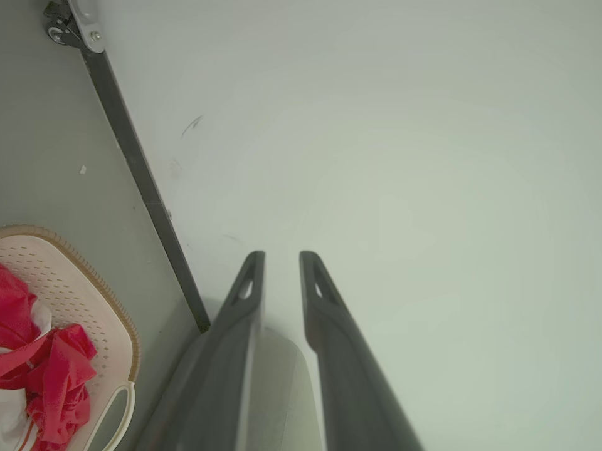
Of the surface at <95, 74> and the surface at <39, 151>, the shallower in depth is the surface at <39, 151>.
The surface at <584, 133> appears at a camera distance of 494 mm.
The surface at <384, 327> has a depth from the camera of 826 mm.
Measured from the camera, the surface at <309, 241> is 699 mm away.
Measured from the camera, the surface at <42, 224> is 456 mm away.
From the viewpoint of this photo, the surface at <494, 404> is 846 mm away.
